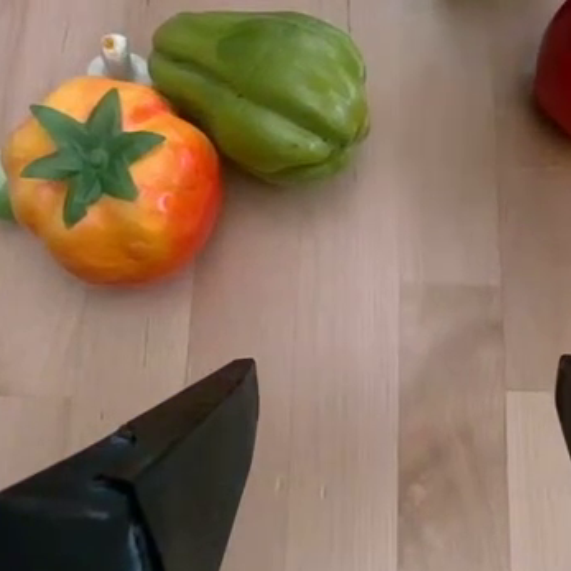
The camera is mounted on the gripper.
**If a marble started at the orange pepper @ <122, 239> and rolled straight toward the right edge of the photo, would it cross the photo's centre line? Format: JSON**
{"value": "yes"}

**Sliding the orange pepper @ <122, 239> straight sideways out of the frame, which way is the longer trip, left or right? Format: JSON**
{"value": "right"}

